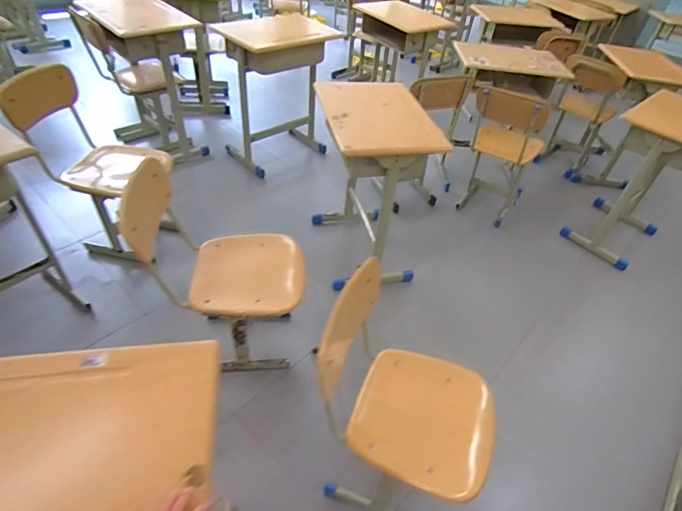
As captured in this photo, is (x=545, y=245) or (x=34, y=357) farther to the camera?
(x=545, y=245)

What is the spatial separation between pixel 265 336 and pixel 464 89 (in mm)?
1558

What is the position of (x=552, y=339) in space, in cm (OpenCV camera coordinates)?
(93.6, 37.1, 176.8)

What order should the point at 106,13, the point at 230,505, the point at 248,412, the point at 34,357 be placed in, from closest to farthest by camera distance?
the point at 34,357 < the point at 230,505 < the point at 248,412 < the point at 106,13

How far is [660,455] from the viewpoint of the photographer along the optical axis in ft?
4.95

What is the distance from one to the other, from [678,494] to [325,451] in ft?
4.09

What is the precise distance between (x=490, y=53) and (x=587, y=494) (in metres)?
2.23

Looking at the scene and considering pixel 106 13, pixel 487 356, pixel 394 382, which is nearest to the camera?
pixel 394 382

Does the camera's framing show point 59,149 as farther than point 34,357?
Yes

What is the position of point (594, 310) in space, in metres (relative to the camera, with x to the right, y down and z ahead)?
(1.457, 0.315, 2.283)

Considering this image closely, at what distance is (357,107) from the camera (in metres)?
1.68

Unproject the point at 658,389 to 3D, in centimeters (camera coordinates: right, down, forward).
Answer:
(157.5, 66.3, 195.6)

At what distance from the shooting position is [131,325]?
1859mm

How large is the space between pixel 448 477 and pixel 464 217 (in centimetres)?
188.9

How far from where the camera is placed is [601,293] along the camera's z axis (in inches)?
91.03

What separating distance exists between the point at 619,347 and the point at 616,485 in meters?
0.97

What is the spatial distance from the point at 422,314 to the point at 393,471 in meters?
1.03

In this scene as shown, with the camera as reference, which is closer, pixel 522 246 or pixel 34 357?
pixel 34 357

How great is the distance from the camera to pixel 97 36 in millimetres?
2250

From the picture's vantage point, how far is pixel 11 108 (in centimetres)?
166.3

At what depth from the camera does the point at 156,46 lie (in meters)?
2.30

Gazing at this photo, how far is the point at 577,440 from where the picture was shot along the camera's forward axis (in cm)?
154.5

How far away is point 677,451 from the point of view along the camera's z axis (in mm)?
1521
